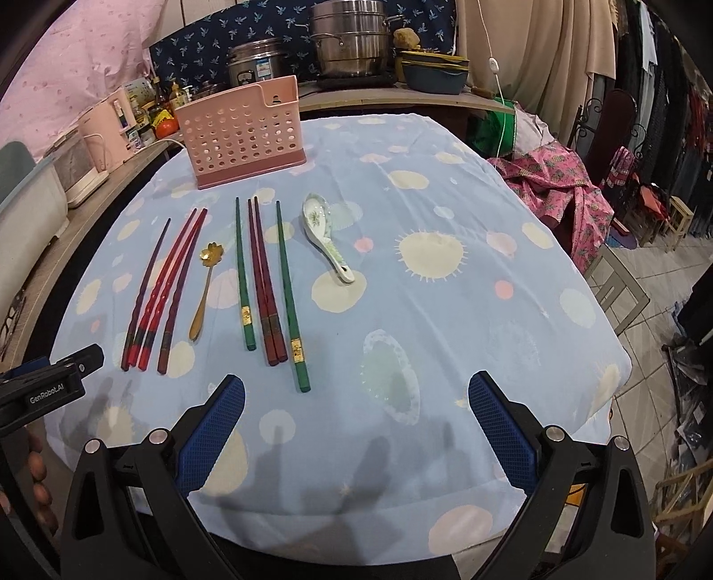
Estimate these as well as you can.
The camera is separated from the spot at (357,416) by 0.166 meters.
Taking depth into account, the pink holder at (242,134) and the gold spoon at (198,321) are 0.282 meters apart.
In the comparison between the pink holder at (242,134) and the gold spoon at (198,321), the closer to the camera is the gold spoon.
